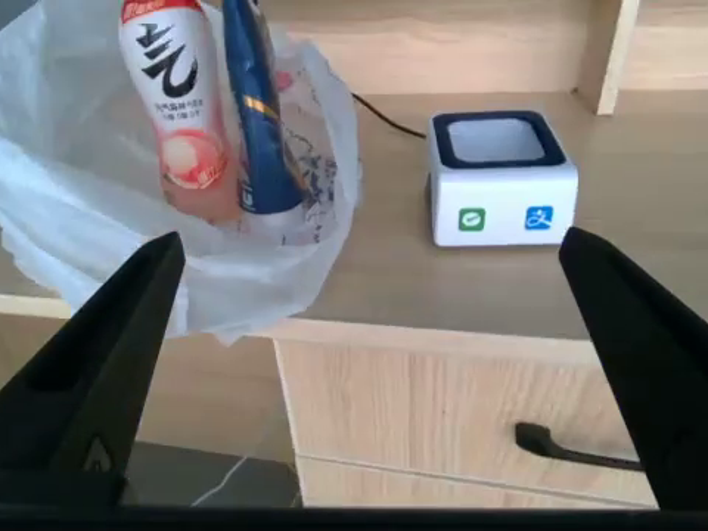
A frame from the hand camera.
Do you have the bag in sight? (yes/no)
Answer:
Yes.
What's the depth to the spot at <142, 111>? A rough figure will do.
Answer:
About 400 millimeters.
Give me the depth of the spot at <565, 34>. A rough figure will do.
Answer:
About 641 millimeters.
